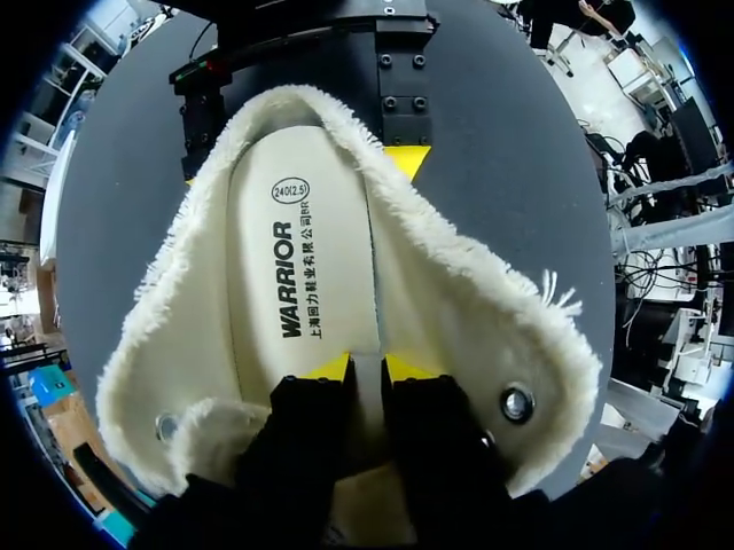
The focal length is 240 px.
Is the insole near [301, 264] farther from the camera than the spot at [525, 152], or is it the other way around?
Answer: The spot at [525, 152].
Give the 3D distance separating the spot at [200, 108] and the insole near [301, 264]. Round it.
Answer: 0.10 metres.
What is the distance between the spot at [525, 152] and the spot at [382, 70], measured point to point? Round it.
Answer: 0.11 metres.
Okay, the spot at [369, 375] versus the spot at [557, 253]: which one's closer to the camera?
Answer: The spot at [369, 375].
